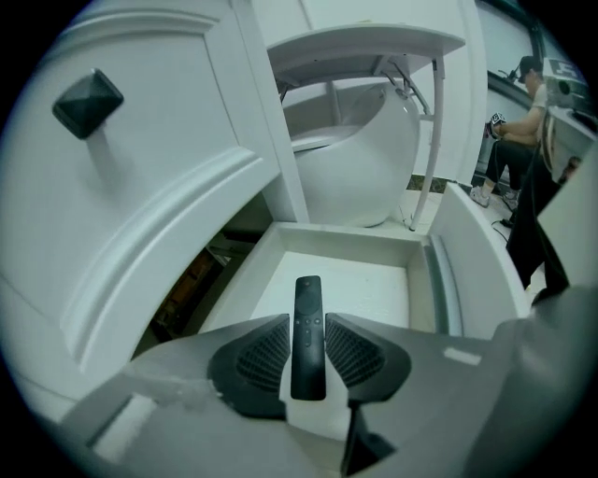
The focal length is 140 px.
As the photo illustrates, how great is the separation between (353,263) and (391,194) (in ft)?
1.515

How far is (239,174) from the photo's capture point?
0.107m

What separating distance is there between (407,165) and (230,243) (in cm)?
66.5

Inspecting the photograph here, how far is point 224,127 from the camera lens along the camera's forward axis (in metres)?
0.088

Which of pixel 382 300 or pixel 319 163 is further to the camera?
pixel 319 163

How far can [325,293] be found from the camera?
187 millimetres

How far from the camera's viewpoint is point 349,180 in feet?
1.476

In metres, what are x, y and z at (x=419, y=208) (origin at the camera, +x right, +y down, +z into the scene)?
(0.500, -0.137, 0.495)

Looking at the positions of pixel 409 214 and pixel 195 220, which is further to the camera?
pixel 409 214

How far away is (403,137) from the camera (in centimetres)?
35.4

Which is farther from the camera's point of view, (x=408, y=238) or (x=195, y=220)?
(x=408, y=238)

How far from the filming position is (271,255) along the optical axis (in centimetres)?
22.0

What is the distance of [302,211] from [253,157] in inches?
5.26

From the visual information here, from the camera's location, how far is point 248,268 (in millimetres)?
180

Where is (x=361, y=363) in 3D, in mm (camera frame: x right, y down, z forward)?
(35, 73, 64)

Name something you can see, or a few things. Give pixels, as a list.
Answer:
- slim black remote control [306,297]

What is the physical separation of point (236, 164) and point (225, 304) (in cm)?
15.3

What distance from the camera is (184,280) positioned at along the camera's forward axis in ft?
1.396
